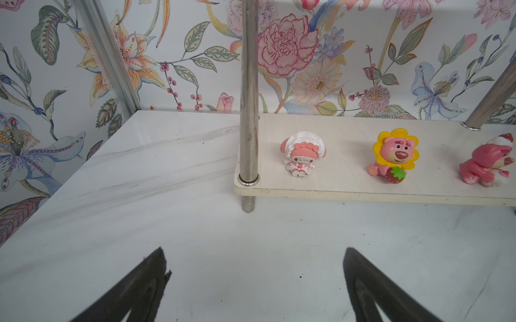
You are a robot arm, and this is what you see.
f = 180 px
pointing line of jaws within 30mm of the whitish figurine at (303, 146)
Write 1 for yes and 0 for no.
0
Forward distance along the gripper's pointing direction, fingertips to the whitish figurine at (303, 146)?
approx. 146mm
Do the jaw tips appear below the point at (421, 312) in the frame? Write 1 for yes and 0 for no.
0
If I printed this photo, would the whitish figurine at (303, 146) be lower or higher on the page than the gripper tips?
higher
